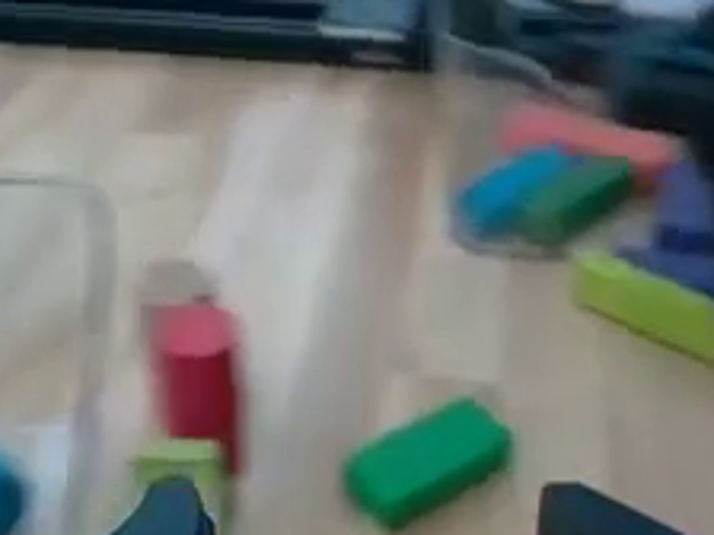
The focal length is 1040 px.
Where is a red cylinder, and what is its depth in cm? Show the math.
Pixel: (196, 361)
Endpoints: (193, 303), (200, 437)
Span in the image = √((200 − 193)² + (437 − 303)²) = 134 px
Real span ≈ 4.8 cm
Depth = focal length × real span ÷ span in the image = 1040 × 4.8 ÷ 134 = 37.3 cm
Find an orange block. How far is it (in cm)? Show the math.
Pixel: (537, 125)
Endpoints: (501, 121), (668, 164)
Span in the image = √((668 − 501)² + (164 − 121)²) = 172 px
Real span ≈ 9.1 cm
Depth = focal length × real span ÷ span in the image = 1040 × 9.1 ÷ 172 = 55.0 cm
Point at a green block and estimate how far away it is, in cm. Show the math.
Pixel: (444, 453)
Endpoints: (408, 426), (449, 501)
Span in the image = √((449 − 408)² + (501 − 426)²) = 85 px
Real span ≈ 3.2 cm
Depth = focal length × real span ÷ span in the image = 1040 × 3.2 ÷ 85 = 39.2 cm
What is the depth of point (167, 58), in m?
0.678
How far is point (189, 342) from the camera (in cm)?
35.8
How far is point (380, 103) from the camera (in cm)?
62.4
